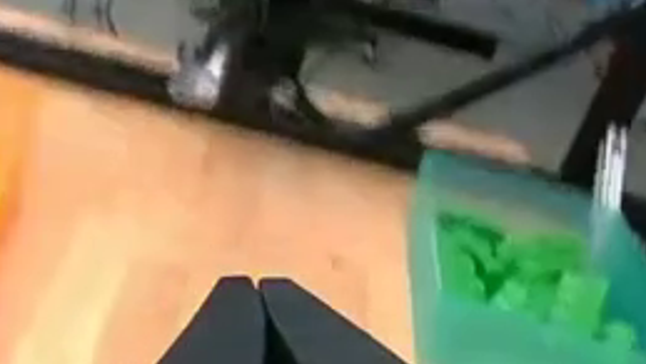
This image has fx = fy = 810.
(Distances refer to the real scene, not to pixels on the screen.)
Give me the direct distance from the point at (41,335) to the point at (407,21).
94.1 centimeters.

quick check: the point at (41,335) or the point at (33,83) closer to cam?
The point at (41,335).

I want to know how far the point at (599,123) is from the camera.
86.6 centimeters.

Range to the point at (512,300)?
66.3 centimeters.

Depth estimate for the point at (415,315), please.
65.0 centimeters.

What's the z-distance of the point at (248,83) from the camera?
87.5 centimeters.

Under 320 centimeters from the camera, the point at (407,21)? Write 1 for yes and 0 for no.
1

